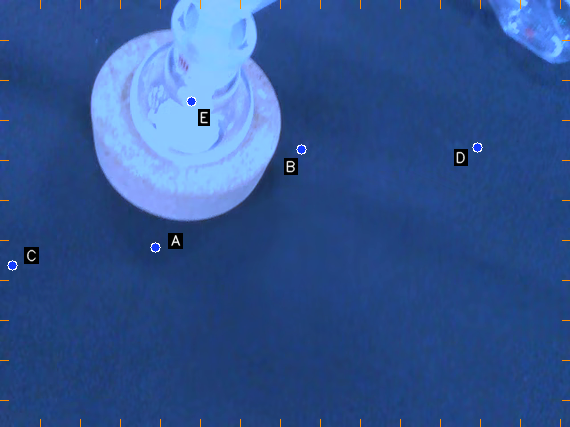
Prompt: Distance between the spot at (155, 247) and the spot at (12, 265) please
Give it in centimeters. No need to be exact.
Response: 6 cm.

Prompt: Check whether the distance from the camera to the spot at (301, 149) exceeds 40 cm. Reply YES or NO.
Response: NO.

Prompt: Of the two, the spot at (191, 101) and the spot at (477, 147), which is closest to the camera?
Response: The spot at (191, 101).

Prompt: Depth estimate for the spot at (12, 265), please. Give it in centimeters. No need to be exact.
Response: 22 cm.

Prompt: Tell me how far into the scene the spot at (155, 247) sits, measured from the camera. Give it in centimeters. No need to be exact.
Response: 23 cm.

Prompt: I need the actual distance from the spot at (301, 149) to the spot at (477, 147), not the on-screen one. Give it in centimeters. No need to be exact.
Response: 10 cm.

